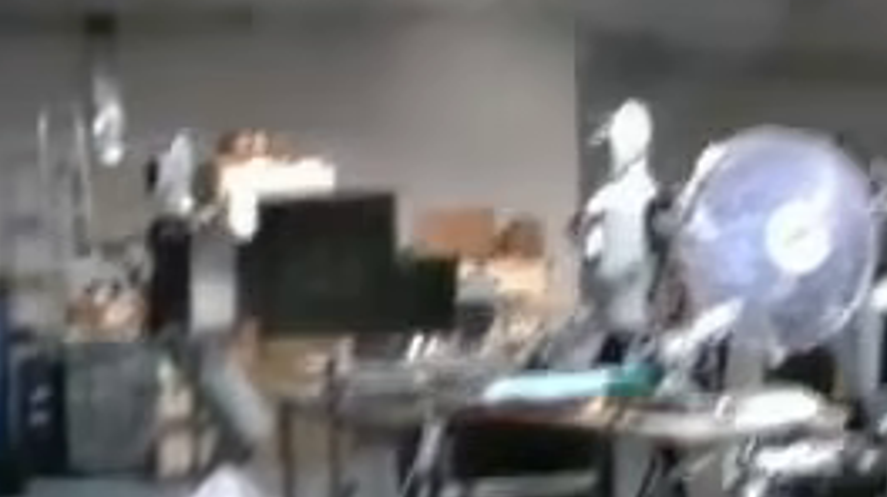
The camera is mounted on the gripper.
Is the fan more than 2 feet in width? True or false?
False

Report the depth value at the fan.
5.7 feet

